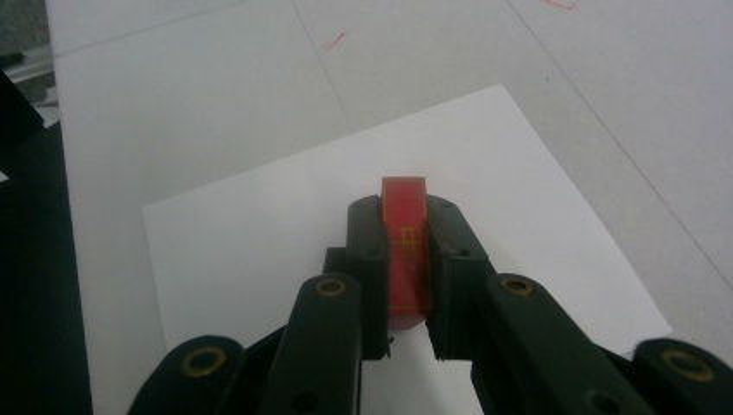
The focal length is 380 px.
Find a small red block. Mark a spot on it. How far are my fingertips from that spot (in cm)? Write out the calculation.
Where the fingertips would meet: at (395, 228), depth: about 11.2 cm
Small red block: at (407, 248), depth: about 9.0 cm
Ahead = object depth - fingertip depth = 9.0 - 11.2 = -2.2 cm
Right of the fingertips: about 0.1 cm
Down from the fingertips: about 0.3 cm
Distance = sqrt(ahead^2 + right^2 + down^2) = sqrt((-2.2)^2 + 0.1^2 + 0.3^2) = 2.2 cm
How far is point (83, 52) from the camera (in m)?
0.162
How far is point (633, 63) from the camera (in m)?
0.158
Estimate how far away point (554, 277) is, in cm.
12.4
